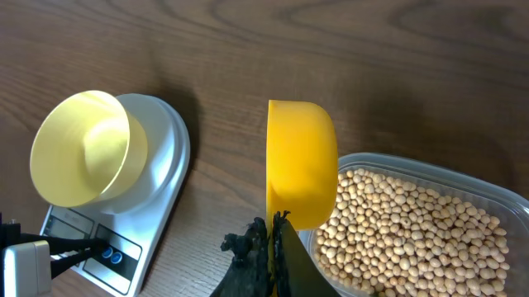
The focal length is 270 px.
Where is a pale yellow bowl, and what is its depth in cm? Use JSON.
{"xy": [88, 149], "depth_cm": 31.1}
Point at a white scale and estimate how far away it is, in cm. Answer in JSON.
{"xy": [126, 219], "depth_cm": 29.7}
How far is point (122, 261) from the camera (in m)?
0.290
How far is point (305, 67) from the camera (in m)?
0.319
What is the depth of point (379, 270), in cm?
20.4
